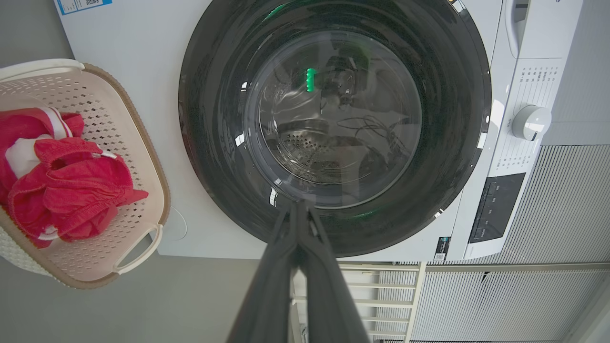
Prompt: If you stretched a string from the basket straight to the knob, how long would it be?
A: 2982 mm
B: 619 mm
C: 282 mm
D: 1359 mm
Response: B: 619 mm

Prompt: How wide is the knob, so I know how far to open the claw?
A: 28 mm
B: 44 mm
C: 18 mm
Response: B: 44 mm

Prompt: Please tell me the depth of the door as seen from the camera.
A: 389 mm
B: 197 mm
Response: A: 389 mm

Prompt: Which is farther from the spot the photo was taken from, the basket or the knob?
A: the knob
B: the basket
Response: B: the basket

